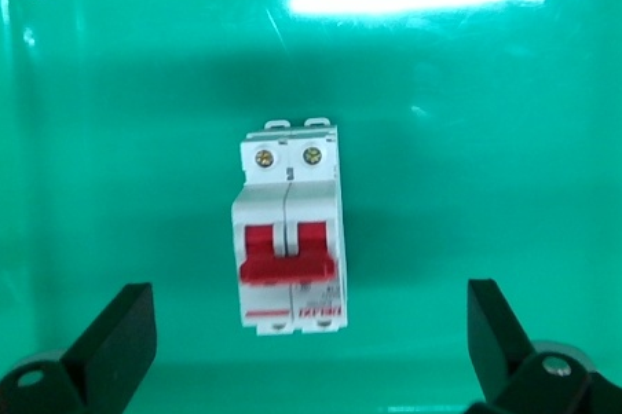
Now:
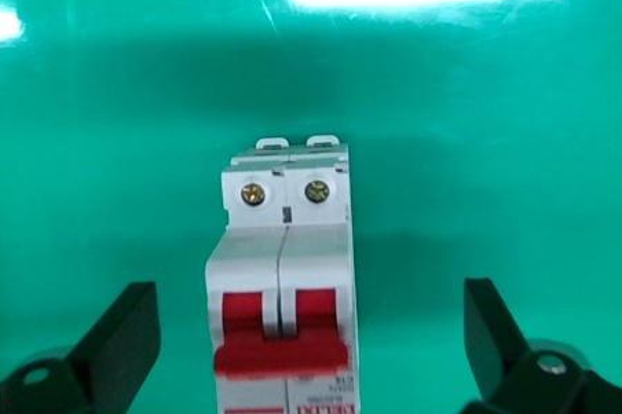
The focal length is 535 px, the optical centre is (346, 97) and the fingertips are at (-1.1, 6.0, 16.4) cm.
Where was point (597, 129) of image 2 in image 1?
[534, 112]
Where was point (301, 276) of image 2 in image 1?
[301, 212]
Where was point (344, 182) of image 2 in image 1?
[333, 148]
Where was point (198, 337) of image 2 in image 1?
[219, 279]
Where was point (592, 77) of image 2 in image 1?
[529, 70]
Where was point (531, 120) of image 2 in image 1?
[482, 104]
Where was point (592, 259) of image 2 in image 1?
[535, 215]
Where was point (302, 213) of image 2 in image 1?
[301, 172]
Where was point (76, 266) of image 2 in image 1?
[122, 228]
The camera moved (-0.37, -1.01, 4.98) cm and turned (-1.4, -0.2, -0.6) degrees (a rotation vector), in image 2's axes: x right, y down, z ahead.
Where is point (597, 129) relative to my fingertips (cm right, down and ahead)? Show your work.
Match in image 1: (534, 112)
Lens distortion: small
Without the rotation = (534, 112) rotated by (1.4, 0.2, 0.6) degrees = (536, 101)
Parallax in x = 536 - 597 = -61 px
Pixels from centre = 536 - 346 = 190 px
Depth = (focal length · move right - pixels from centre · move ahead) / parallax = (535 · (-0.37) - 190 · 4.98) / (-61) = (-197.95 - 946.2) / (-61) = -1144.15 / (-61) = 18.8 cm
Right of the camera ≈ 8.9 cm
Down from the camera ≈ 1.2 cm
From the fingertips = (right, down, depth) - fingertips = (8.9, 1.2, 18.8) - (-1.1, 6.0, 16.4) = (10.0, -4.8, 2.4) cm
Between the fingers? no
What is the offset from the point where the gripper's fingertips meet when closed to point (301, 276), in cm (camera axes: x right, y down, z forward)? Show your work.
Match in image 1: (301, 212)
Lens distortion: small
Without the rotation = (301, 212) rotated by (1.4, 0.2, 0.6) degrees = (302, 198)
Parallax in y = 198 - 276 = -78 px
Pixels from centre = 198 - 97 = 101 px
Depth = (focal length · move down - pixels from centre · move ahead) / parallax = (535 · (-1.01) - 101 · 4.98) / (-78) = (-540.35 - 502.98) / (-78) = -1043.33 / (-78) = 13.4 cm
Right of the camera = (x - centre x) · depth / focal length = (301 - 346) · 13.4 / 535 = -1.1 cm
Down from the camera = (y - centre y) · depth / focal length = (276 - 97) · 13.4 / 535 = 4.5 cm
From the fingertips = (right, down, depth) - fingertips = (-1.1, 4.5, 13.4) - (-1.1, 6.0, 16.4) = (0.0, -1.5, -3.0) cm
Between the fingers? no
